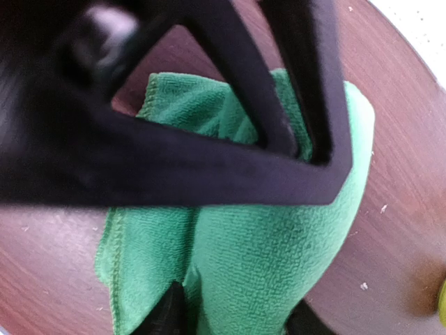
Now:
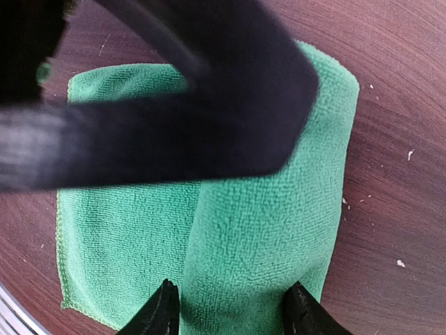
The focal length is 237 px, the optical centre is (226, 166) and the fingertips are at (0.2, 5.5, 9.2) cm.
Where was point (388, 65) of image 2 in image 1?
[385, 139]
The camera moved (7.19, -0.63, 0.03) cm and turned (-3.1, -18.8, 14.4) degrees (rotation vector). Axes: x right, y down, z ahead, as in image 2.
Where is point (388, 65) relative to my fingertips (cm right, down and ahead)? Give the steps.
Match in image 1: (385, 139)
Lens distortion: large, but it mostly cancels out here
Corrected for the turn = (385, 139) rotated by (3.1, 18.8, -14.4) degrees = (519, 48)
Shift in x = 519 - 388 = 131 px
Pixels from centre = 519 - 226 = 293 px
Depth = (focal length × move right - pixels from centre × move ahead) / shift = (237 × 7.19 - 293 × 0.03) / 131 = (1704.03 - 8.79) / 131 = 1695.24 / 131 = 12.9 cm
Right of the camera ≈ 11.4 cm
Down from the camera ≈ -7.0 cm
Offset = (right, down, depth) - fingertips = (11.4, -7.0, 12.9) - (0.2, 5.5, 9.2) = (11.2, -12.5, 3.7) cm
If I closed now, would that point be between the fingertips? no
